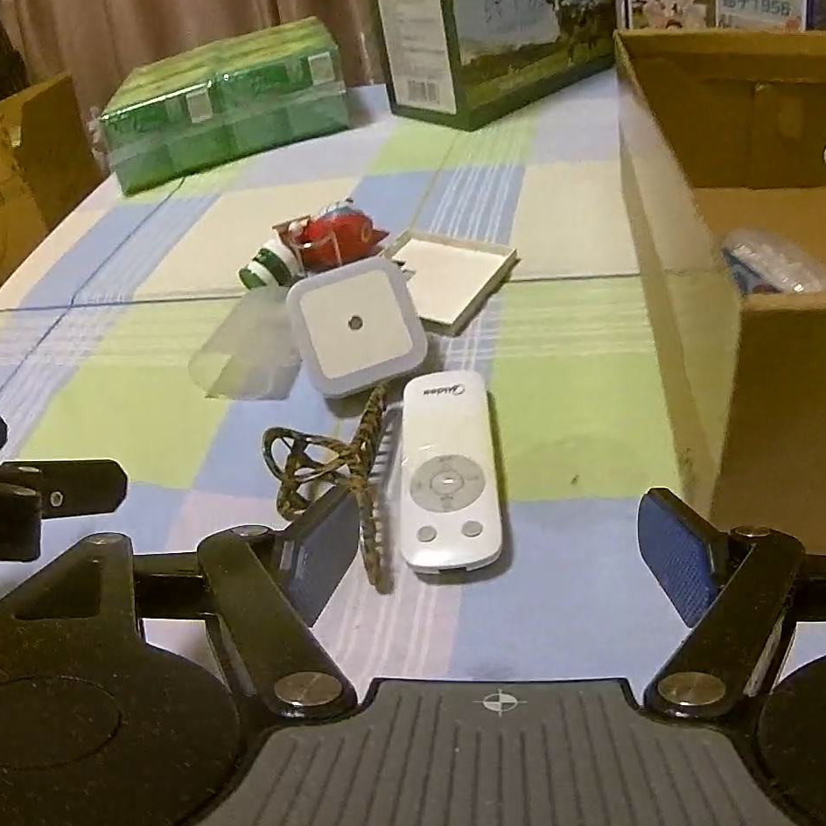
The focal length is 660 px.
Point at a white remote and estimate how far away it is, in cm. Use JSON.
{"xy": [449, 510], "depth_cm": 25.9}
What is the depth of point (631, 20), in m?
0.67
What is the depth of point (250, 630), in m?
0.07
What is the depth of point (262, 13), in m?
1.43
